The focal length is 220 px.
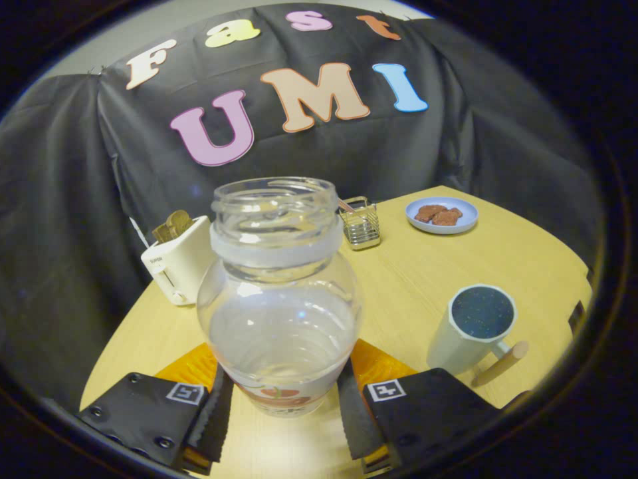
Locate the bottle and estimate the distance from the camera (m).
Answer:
[279, 299], 0.070 m

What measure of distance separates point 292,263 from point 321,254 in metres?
0.01

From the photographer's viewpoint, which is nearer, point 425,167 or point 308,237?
point 308,237

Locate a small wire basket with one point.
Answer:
[361, 225]

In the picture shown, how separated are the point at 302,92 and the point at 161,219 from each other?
0.74 meters

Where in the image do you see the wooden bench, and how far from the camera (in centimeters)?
[423, 279], 33.8 centimeters

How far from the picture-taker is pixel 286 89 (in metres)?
0.57

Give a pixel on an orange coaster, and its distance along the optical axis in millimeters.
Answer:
(379, 365), 91 millimeters

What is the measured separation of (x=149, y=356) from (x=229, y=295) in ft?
1.28

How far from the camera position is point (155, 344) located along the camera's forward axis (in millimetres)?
279

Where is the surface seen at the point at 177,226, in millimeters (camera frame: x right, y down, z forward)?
(-304, -36, 400)

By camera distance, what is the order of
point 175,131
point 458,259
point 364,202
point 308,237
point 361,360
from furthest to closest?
point 175,131, point 364,202, point 458,259, point 361,360, point 308,237

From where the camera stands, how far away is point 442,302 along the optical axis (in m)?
0.28

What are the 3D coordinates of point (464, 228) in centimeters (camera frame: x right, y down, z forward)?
(33.5, -3.2, 41.7)

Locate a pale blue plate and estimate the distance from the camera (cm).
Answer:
[442, 216], 49.0 cm

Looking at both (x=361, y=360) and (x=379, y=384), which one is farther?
(x=361, y=360)

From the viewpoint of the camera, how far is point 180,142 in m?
0.58

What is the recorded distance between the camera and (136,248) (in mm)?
619

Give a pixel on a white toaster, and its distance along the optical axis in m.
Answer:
(179, 263), 0.350 m

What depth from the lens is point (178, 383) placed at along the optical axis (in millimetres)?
56

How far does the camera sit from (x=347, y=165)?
73.9 centimetres

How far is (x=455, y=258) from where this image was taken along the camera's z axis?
0.37m

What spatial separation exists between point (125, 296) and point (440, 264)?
977mm
